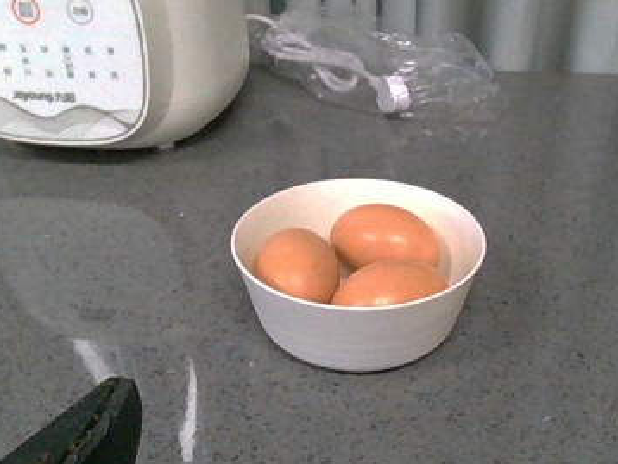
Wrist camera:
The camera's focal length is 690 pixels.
Relative to the camera, is the uppermost egg seen at [385, 240] nearer than the round white bowl seen at [358, 330]? Answer in JSON.
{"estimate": false}

Relative to the camera, is the spot at pixel [482, 423] nearer than the spot at pixel [409, 107]? Answer in JSON.
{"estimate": true}

Relative to the camera, is the spot at pixel [401, 444] nearer than the spot at pixel [113, 454]? Answer in JSON.
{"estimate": false}

